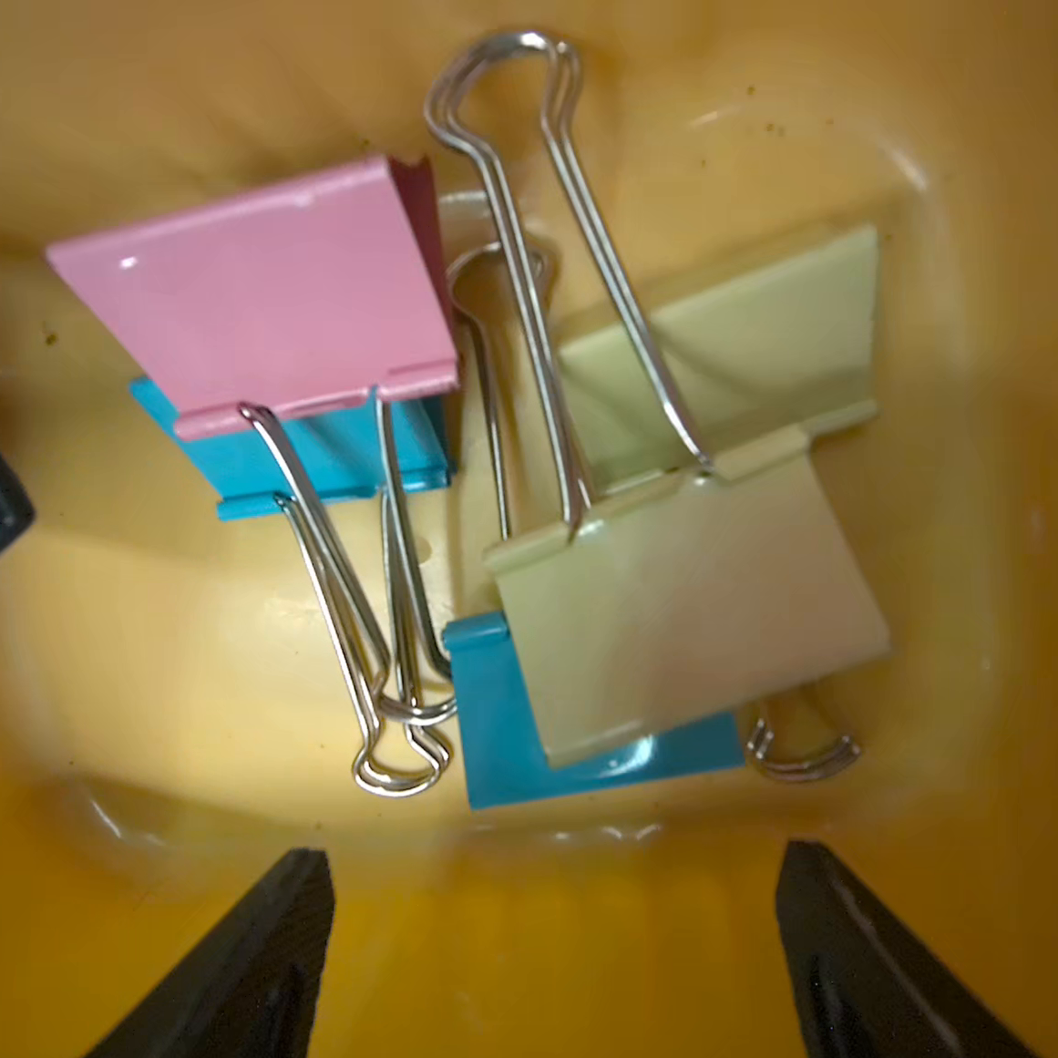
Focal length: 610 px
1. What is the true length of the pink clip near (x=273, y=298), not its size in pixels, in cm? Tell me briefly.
Around 5.3 cm, longest side.
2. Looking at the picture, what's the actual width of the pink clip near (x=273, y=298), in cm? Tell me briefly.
Looks like 3.4 cm.
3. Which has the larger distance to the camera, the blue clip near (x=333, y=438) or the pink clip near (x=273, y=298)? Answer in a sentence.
The blue clip is more distant.
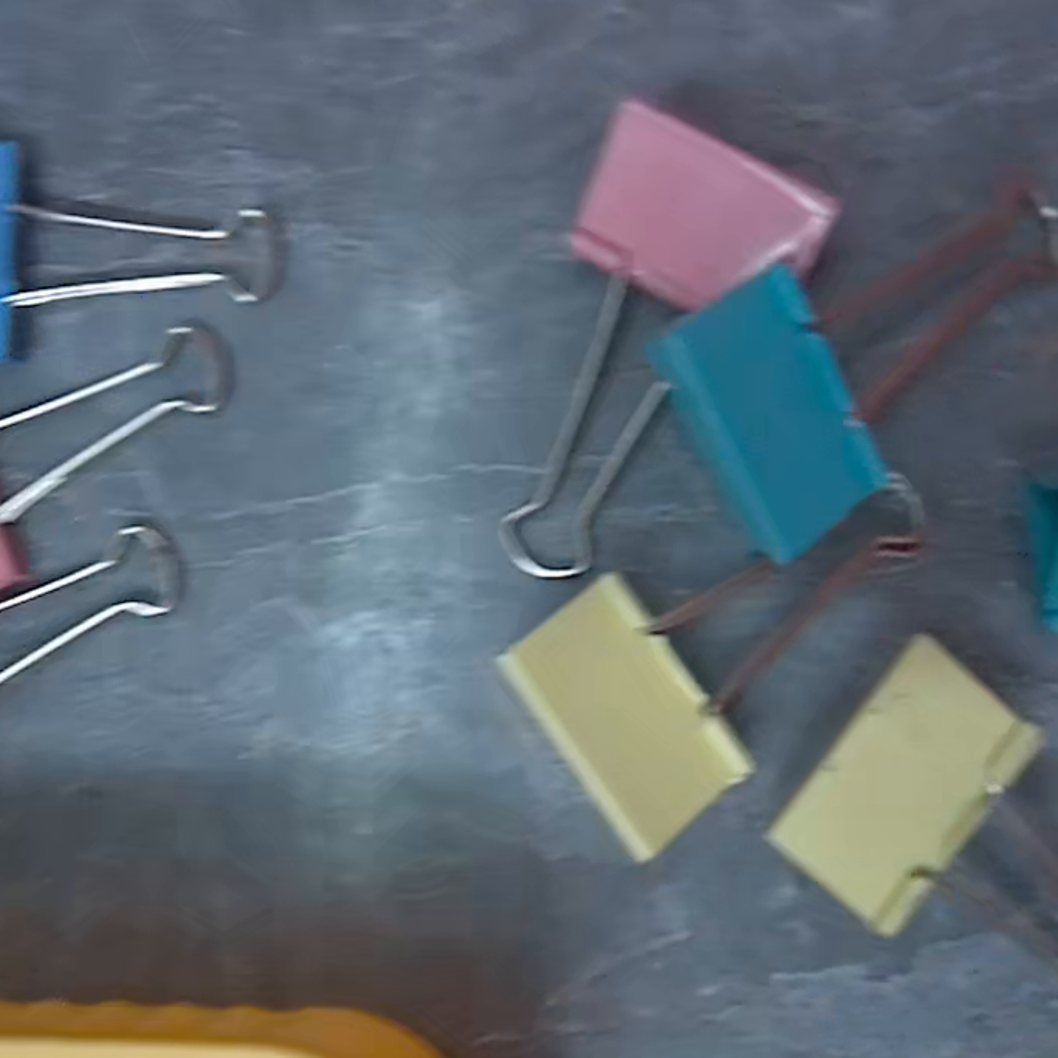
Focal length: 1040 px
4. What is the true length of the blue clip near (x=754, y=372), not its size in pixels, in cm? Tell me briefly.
Around 5.2 cm, longest side.
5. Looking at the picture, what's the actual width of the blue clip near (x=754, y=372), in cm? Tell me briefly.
Looks like 3.5 cm.
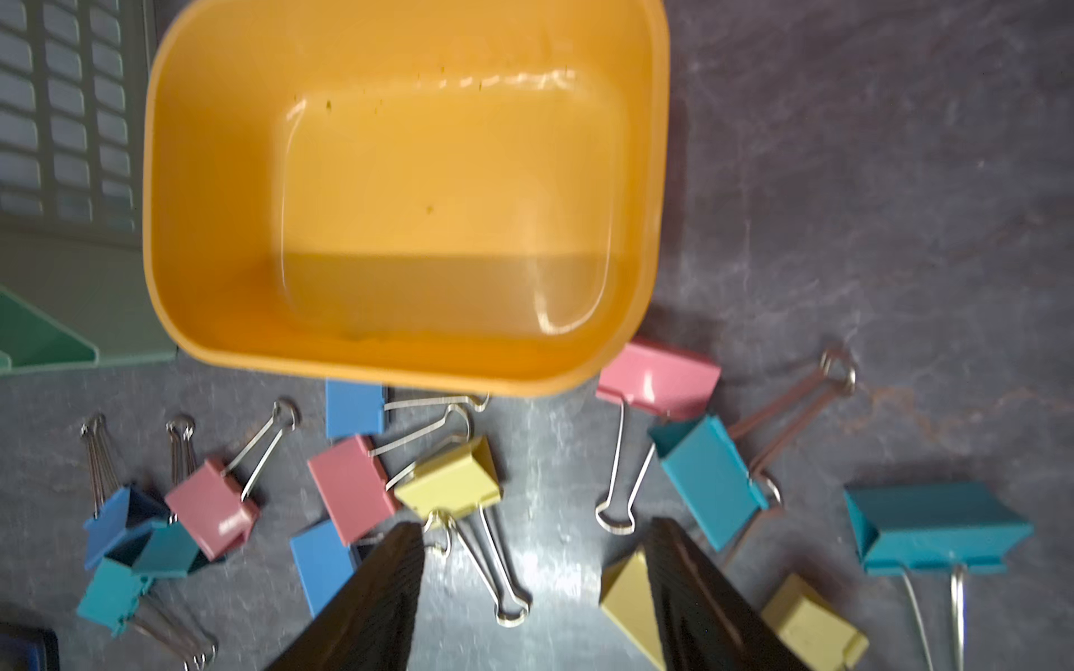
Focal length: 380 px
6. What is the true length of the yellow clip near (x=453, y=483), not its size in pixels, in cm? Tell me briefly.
Around 5.5 cm, longest side.
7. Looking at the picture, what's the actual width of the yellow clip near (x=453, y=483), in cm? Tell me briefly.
Looks like 3.6 cm.
